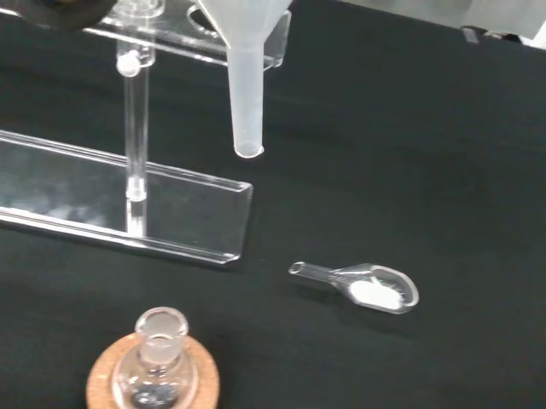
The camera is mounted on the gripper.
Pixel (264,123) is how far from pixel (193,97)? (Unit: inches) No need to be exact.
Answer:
Around 3 in
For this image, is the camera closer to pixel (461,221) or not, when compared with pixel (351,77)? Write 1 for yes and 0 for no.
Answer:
1
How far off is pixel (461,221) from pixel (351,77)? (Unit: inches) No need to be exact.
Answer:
Around 10 in
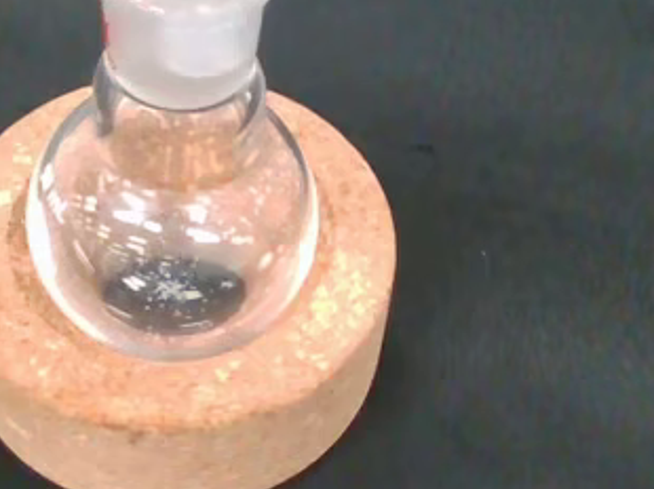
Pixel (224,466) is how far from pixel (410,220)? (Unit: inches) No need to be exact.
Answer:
Around 3 in
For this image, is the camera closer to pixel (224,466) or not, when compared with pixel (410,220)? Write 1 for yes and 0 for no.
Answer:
1
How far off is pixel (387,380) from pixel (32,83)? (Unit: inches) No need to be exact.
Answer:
Around 4 in
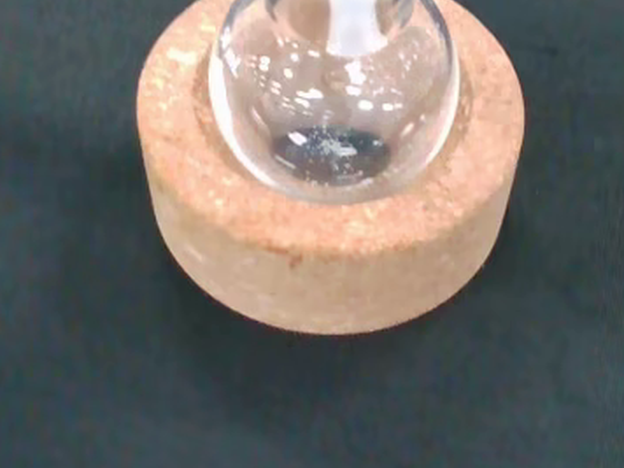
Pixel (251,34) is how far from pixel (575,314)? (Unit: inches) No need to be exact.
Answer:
Around 3 in
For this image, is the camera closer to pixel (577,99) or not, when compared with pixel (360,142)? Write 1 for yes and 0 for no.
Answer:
0
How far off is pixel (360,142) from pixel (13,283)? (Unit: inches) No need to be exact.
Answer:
Around 3 in
